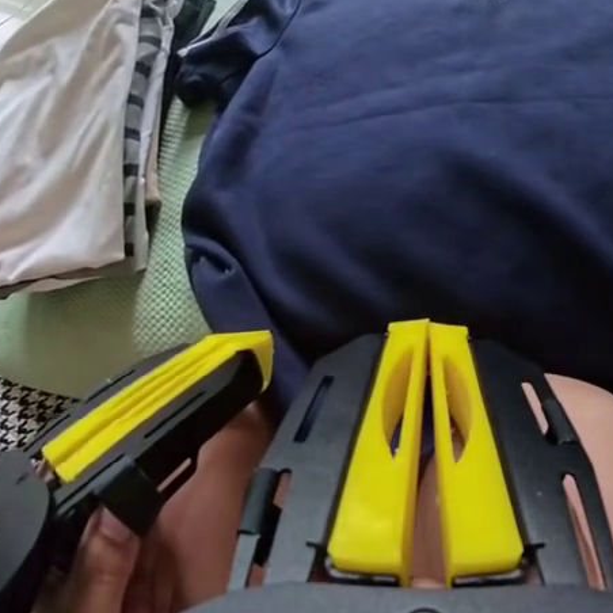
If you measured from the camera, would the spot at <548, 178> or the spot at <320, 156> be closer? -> That would be the spot at <548, 178>.
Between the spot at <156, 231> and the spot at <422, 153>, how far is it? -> Just about 24.2 centimetres.
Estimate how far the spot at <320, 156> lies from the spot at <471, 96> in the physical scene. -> roughly 10.4 centimetres
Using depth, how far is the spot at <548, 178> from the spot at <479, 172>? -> Straight line: 3.7 centimetres.
